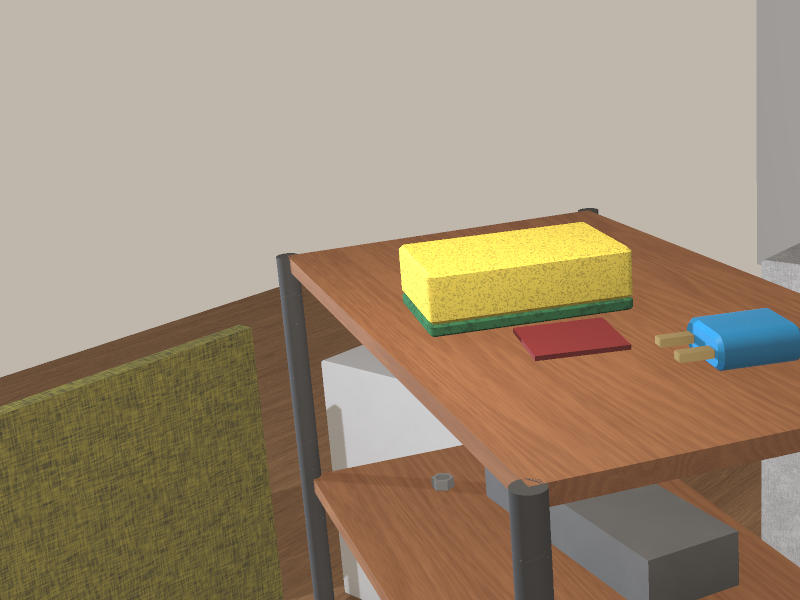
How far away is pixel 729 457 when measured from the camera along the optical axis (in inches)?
17.97

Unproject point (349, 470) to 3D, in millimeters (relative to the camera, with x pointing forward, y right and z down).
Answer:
(840, -34, 116)

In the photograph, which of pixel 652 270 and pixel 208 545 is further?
pixel 208 545

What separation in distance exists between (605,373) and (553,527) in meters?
0.200

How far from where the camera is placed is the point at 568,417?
49.2 cm

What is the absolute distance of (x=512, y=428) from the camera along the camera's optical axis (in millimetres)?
486

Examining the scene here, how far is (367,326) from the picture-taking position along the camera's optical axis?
632 millimetres

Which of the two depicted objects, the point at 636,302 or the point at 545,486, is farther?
the point at 636,302

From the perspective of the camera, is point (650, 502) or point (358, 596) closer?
point (650, 502)

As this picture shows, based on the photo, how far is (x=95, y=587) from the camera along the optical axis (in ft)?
3.847

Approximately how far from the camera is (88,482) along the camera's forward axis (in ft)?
3.775

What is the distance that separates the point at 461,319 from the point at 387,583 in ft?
0.569

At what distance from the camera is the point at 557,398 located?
1.683 ft

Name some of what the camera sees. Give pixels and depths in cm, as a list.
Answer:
- nut [442, 481]: 79.5 cm
- sponge [515, 278]: 60.6 cm

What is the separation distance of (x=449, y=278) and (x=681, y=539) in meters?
0.188

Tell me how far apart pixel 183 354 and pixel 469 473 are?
473mm

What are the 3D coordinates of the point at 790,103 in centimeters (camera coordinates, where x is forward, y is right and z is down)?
(572.6, 181.6, -91.4)

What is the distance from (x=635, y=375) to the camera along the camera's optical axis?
53.2cm
